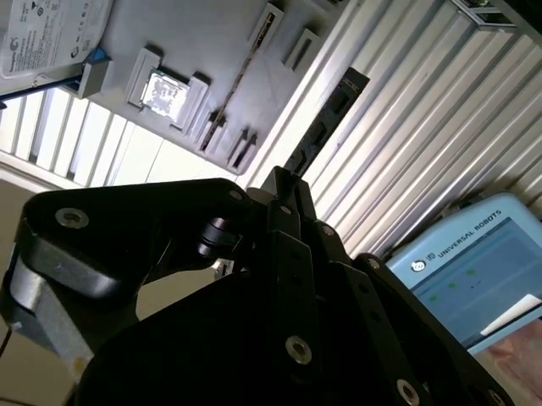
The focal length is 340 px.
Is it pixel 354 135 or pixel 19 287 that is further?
pixel 354 135

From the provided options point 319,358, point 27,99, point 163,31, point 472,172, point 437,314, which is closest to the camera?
point 319,358

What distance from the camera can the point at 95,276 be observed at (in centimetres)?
6.6

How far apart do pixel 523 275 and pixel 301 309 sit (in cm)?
45.4

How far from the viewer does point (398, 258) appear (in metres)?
0.39

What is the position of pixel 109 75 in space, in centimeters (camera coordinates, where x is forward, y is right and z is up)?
(30.8, -14.9, 11.8)

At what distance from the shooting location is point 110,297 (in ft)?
0.23

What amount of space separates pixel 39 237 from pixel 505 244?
0.44 meters

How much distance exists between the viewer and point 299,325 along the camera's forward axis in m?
0.07

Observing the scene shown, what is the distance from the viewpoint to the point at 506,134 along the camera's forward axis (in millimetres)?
347

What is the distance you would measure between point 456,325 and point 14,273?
502mm

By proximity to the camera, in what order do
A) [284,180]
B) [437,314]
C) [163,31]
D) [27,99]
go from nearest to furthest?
[284,180] → [163,31] → [27,99] → [437,314]

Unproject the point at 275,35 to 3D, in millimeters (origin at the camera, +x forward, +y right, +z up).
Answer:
(295, 5, 147)

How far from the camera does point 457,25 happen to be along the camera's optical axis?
0.973 ft

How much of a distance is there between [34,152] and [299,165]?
1.094 ft

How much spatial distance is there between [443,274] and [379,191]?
0.13 m

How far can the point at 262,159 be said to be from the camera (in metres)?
0.36

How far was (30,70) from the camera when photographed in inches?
8.63

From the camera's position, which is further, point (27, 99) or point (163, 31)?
point (27, 99)

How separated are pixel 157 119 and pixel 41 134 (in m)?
0.13

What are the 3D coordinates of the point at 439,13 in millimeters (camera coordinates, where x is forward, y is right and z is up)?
(292, 150, 166)

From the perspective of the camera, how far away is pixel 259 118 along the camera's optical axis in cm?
33.2

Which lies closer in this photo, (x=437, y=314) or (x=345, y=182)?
(x=345, y=182)
